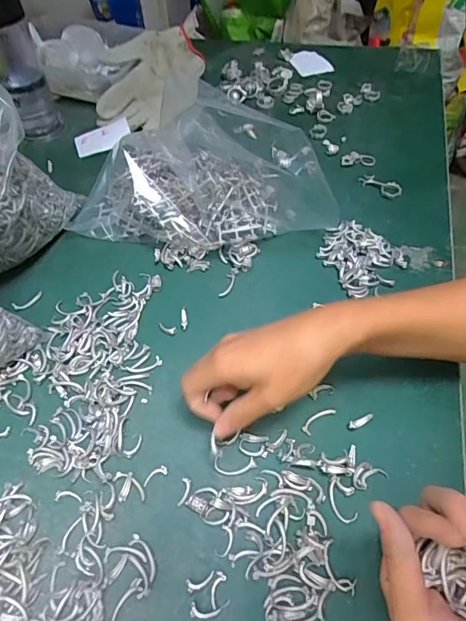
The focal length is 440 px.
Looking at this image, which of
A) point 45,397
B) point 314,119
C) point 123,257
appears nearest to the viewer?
point 45,397

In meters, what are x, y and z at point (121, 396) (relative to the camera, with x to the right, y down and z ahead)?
(-0.092, 0.071, 0.367)

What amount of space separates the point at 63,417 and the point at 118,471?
6.9 cm

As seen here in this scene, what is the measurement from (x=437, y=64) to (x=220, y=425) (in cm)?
64.3

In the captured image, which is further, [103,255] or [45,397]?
[103,255]

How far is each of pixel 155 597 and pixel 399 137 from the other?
55.8 cm

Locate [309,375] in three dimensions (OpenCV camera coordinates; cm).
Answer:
(5.0, 4.2, 29.0)

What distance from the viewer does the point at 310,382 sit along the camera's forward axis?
0.956 feet

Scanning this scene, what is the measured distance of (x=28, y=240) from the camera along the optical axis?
1.442 ft

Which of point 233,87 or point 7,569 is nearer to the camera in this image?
point 7,569

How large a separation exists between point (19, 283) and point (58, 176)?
0.19m

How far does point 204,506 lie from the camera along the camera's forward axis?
12.33 inches

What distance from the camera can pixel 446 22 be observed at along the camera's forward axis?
1.25m

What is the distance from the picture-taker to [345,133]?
57.4cm

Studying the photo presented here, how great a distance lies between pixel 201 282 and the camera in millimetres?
440

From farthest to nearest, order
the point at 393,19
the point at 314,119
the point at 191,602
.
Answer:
the point at 393,19
the point at 314,119
the point at 191,602

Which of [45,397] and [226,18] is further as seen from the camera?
[226,18]

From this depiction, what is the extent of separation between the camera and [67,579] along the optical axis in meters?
0.29

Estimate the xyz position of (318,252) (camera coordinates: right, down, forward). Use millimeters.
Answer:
(88, -59, 456)

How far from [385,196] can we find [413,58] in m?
0.33

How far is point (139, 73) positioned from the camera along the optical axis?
0.62m

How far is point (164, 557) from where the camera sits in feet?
0.98

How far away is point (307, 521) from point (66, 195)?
16.04 inches
